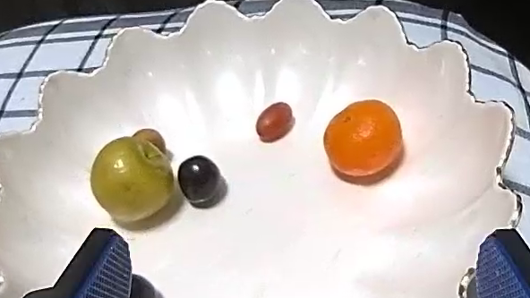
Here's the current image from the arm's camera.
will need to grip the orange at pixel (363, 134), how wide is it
roughly 4.5 centimetres
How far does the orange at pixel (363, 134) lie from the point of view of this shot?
roughly 30.8 centimetres
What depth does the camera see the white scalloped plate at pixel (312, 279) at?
roughly 27.1 centimetres
